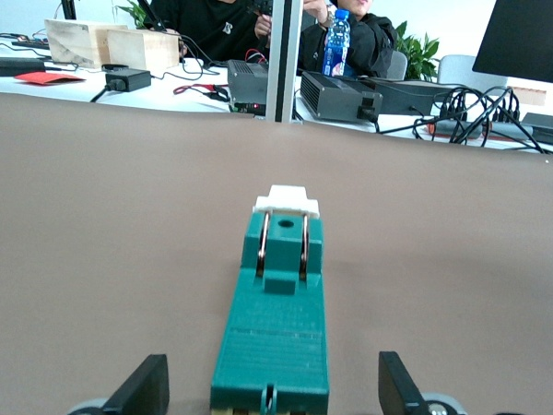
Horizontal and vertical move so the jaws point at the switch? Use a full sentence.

For the TCP to aim directly at the switch, the required in-plane correction is 0.1 cm right and 2.5 cm up.

